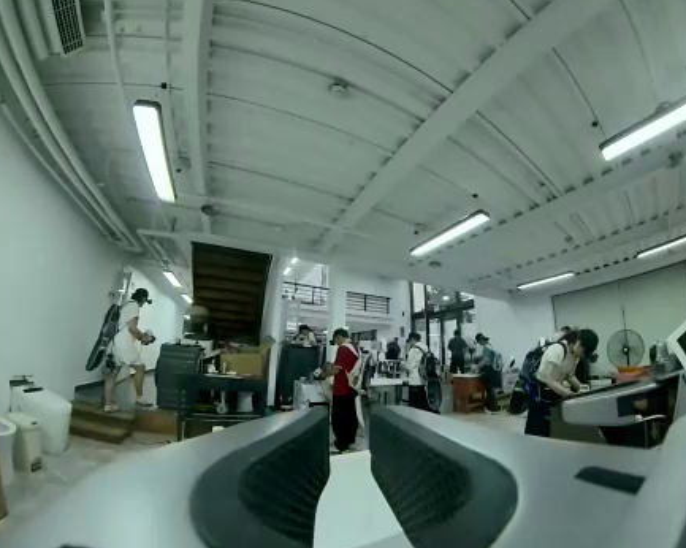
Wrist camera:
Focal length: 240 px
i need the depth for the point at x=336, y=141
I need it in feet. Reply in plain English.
The estimated depth of the point at x=336, y=141 from the camera is 6.2 feet.

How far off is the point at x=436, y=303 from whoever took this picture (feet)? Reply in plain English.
Along the camera's viewing axis, the point at x=436, y=303 is 17.8 feet out.

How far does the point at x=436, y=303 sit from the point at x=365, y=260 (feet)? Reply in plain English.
Straight-line distance, the point at x=365, y=260 to the point at x=436, y=303: 8.1 feet.

